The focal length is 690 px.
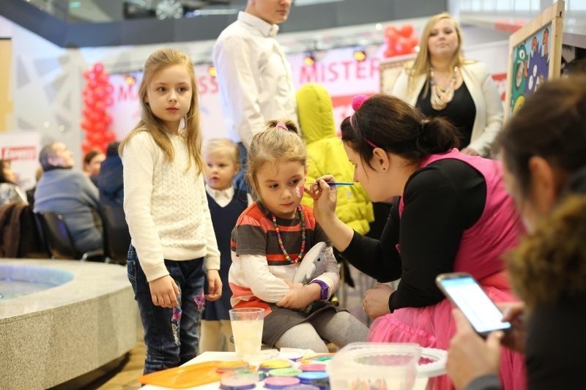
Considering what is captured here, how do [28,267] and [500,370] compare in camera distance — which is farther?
[28,267]

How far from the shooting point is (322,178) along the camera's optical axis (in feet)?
7.38

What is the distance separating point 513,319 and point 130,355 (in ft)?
11.8

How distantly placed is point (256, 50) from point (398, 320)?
1928mm

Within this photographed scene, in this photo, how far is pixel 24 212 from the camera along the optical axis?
5691mm

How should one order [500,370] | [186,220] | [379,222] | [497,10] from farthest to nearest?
[497,10], [379,222], [186,220], [500,370]

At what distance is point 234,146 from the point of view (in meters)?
3.61

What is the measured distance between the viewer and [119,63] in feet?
34.8

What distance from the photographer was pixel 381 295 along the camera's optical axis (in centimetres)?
212

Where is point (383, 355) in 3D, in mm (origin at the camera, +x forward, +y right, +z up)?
(1357, 179, -319)

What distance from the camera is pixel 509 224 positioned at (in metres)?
1.78

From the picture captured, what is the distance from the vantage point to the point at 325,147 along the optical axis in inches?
142

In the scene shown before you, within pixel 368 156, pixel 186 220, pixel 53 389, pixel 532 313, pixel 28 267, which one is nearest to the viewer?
pixel 532 313

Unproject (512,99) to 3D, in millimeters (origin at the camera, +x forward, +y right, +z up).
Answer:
(3688, 1181, 513)

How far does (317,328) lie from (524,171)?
126cm

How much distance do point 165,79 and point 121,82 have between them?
8.74 m

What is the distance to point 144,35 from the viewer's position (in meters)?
10.5

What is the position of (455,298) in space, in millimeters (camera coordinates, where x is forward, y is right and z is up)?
(1224, 290, -186)

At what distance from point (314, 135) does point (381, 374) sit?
2460mm

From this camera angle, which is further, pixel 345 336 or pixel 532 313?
pixel 345 336

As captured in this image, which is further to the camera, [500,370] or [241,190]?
[241,190]

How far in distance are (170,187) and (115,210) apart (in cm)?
307

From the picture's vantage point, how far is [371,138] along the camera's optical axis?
6.40 ft
